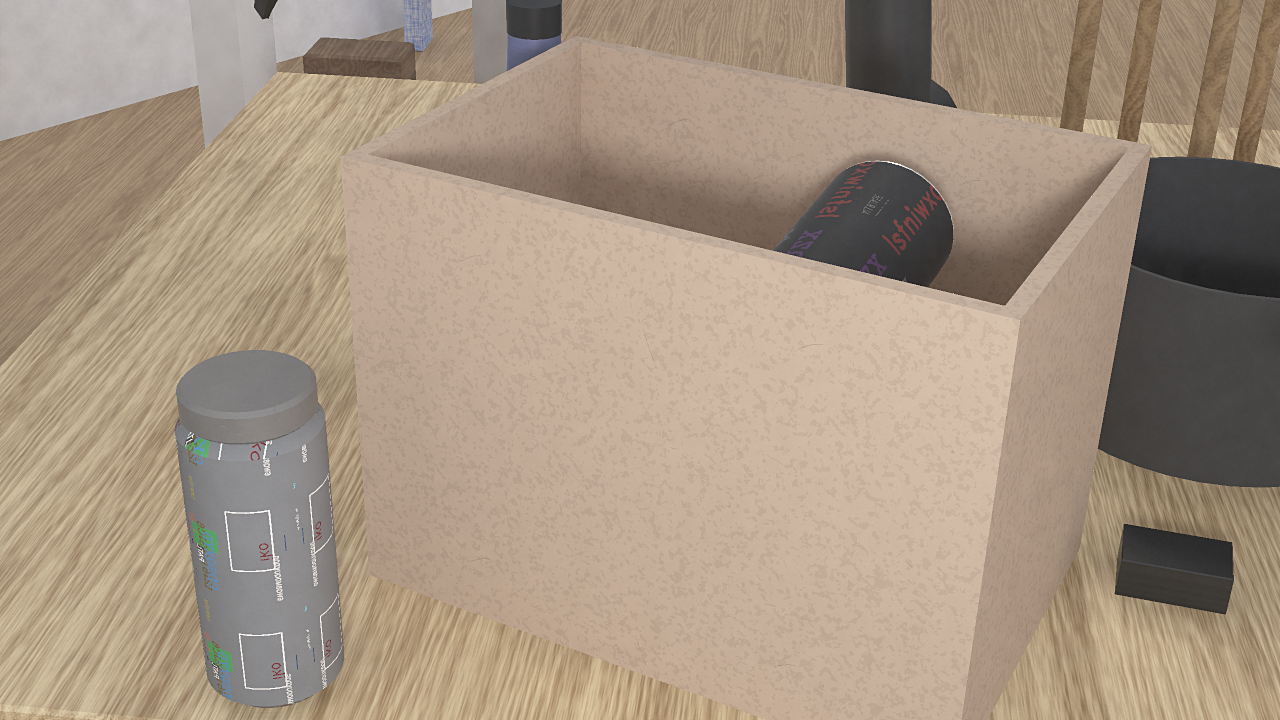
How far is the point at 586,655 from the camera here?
76.7 cm

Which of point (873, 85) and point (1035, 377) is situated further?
point (873, 85)

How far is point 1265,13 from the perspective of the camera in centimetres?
123.9

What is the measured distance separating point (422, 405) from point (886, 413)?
0.226 metres

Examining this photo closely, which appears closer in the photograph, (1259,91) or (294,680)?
(294,680)

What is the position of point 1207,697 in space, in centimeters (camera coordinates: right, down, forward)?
(25.6, 15.3, 75.0)

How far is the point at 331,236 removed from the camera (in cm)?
116.9

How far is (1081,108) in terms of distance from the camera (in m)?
1.175

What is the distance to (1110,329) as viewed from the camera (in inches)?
30.26

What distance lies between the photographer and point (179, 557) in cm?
82.7

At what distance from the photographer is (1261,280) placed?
1.041 m

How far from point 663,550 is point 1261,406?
0.363m

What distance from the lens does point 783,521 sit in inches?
26.76

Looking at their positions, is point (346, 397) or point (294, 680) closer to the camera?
point (294, 680)

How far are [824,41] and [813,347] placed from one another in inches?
139.64

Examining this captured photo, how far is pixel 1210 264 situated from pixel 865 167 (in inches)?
15.00

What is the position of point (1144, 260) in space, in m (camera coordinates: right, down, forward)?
(0.319, -0.063, 1.051)
